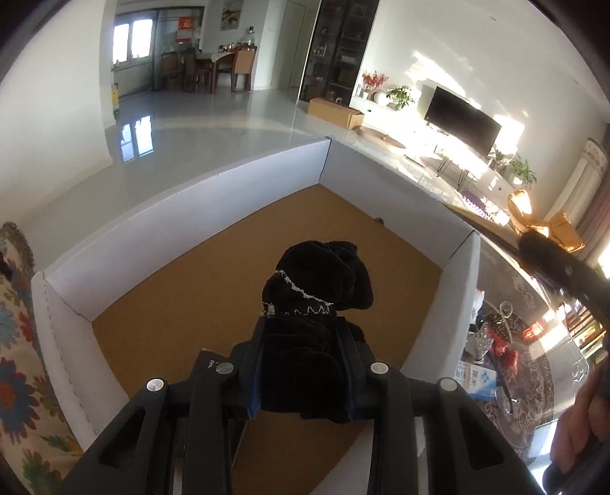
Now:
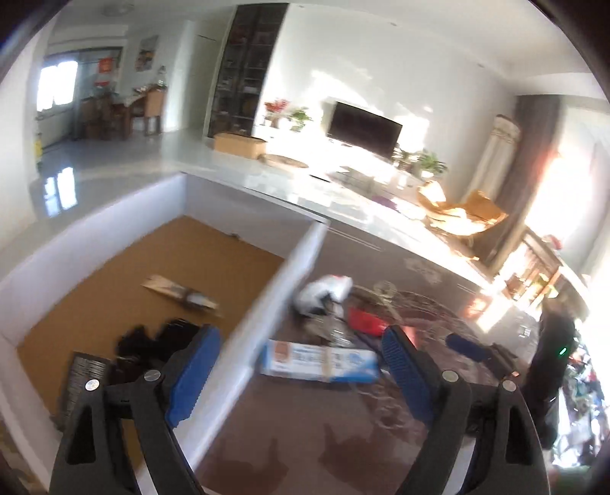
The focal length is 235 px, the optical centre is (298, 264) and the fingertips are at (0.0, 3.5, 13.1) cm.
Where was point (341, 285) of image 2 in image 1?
[480, 299]
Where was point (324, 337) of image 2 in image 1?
[470, 353]
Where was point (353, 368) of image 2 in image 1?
[482, 386]
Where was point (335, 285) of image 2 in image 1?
[478, 300]
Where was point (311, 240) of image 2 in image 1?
[475, 255]
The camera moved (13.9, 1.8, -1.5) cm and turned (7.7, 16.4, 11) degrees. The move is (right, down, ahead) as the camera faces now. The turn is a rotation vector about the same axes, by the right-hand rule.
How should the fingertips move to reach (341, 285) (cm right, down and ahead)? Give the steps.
Match in image 1: (480, 299)
Lens distortion: too large to triangulate
Depth by eye ≈ 35.8 cm
Right of the camera = (x - centre x) × depth / focal length = (341 - 298) × 35.8 / 235 = 6.6 cm
Down from the camera = (y - centre y) × depth / focal length = (285 - 264) × 35.8 / 235 = 3.2 cm
From the fingertips = (right, down, depth) - fingertips = (6.6, 3.2, 35.8) - (0.0, 3.5, 13.1) = (6.6, -0.3, 22.7) cm
If I closed now, would that point be between the fingertips? no
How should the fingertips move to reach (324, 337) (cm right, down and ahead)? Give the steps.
Match in image 1: (470, 353)
Lens distortion: too large to triangulate
Depth by eye ≈ 28.9 cm
Right of the camera ≈ 3.3 cm
Down from the camera ≈ 9.3 cm
From the fingertips = (right, down, depth) - fingertips = (3.3, 9.3, 28.9) - (0.0, 3.5, 13.1) = (3.3, 5.8, 15.8) cm
If I closed now, would that point be between the fingertips? no
